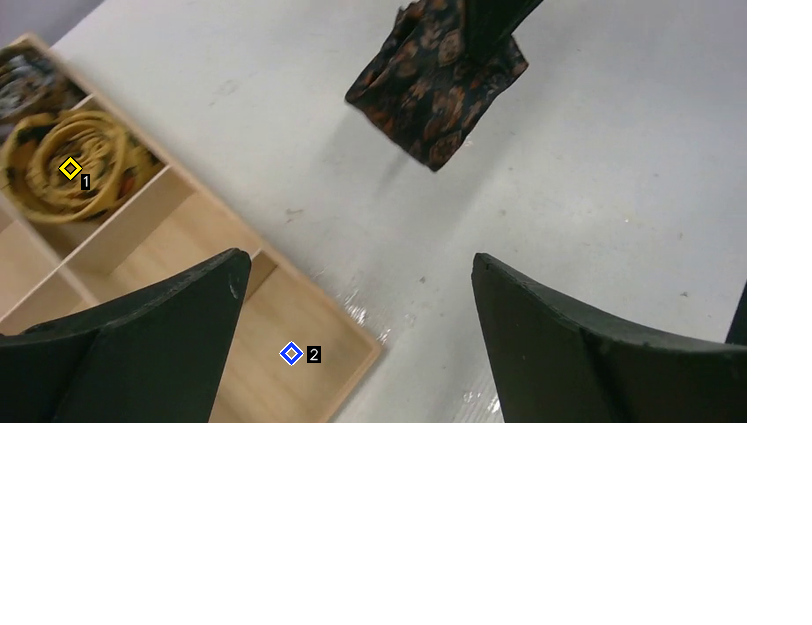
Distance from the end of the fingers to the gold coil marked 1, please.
0.299 m

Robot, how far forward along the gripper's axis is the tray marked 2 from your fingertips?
0.024 m

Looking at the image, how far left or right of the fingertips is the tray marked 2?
left by 0.059 m

